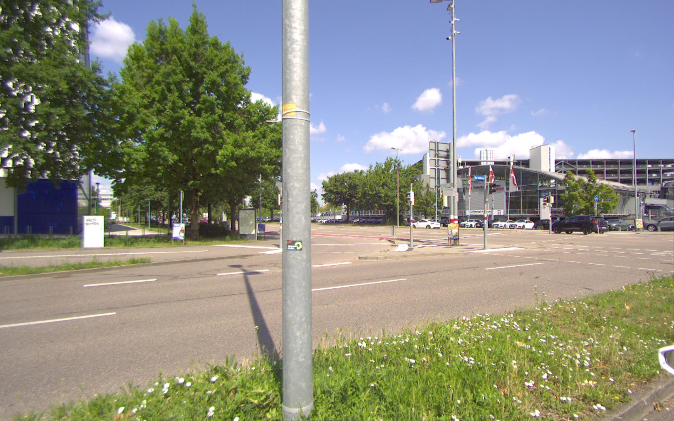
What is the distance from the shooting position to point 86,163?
77.9 ft

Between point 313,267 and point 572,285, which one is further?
point 313,267

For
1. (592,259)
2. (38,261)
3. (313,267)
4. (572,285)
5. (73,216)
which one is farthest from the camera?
(73,216)

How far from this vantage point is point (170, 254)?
13.4 meters

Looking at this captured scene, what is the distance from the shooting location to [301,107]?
2.17 meters

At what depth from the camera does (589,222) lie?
28.8 metres

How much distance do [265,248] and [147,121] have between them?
34.5 ft

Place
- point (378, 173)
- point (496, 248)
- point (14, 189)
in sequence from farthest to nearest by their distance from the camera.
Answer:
point (378, 173) → point (14, 189) → point (496, 248)

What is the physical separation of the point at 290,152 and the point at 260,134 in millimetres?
24985

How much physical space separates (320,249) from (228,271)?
8140mm

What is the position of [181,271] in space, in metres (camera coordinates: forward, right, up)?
(9.58, -4.39, -1.55)

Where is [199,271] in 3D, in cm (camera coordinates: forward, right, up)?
(960, -389, -157)

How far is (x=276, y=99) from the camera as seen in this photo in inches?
83.4

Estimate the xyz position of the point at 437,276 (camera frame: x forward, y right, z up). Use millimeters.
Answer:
(8406, 2396, -1482)

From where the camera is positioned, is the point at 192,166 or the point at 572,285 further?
the point at 192,166

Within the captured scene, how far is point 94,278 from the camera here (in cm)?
859

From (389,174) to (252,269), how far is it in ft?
189

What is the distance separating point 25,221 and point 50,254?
76.9 ft

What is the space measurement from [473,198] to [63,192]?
66.1 meters

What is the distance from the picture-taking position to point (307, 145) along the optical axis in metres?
2.14

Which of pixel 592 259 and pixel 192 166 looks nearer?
pixel 592 259

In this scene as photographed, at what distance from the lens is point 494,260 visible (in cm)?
1138

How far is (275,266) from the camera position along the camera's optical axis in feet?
34.2
